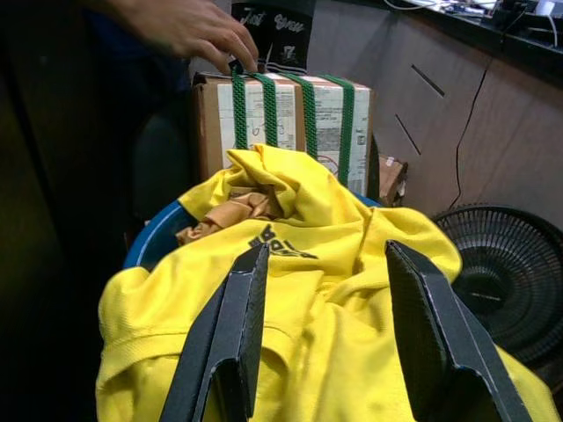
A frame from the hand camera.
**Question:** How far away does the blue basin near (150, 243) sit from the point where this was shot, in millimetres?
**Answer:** 361 millimetres

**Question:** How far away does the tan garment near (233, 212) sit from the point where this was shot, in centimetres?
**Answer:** 38.1 centimetres

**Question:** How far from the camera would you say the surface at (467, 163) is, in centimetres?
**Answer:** 101.0 centimetres

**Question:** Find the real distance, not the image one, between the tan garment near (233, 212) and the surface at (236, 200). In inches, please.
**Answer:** 0.8 inches

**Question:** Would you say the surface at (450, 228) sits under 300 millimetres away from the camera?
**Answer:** No

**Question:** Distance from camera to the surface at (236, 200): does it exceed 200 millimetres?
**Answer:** Yes

